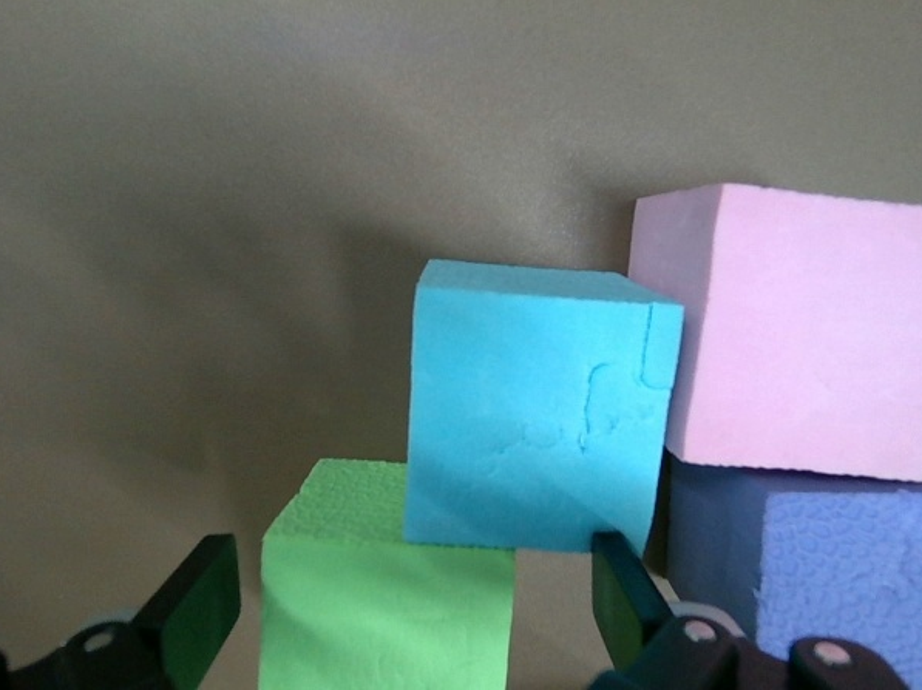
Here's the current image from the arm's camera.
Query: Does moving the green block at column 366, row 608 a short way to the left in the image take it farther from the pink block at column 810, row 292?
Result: Yes
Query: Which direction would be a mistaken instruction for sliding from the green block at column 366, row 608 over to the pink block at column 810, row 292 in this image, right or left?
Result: Left
